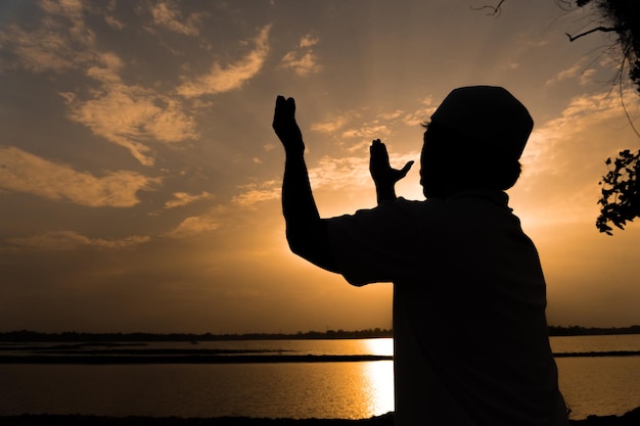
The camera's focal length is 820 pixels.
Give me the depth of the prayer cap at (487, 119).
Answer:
Close to 160 centimetres.
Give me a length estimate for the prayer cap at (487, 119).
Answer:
I'd put the prayer cap at (487, 119) at 18 centimetres.
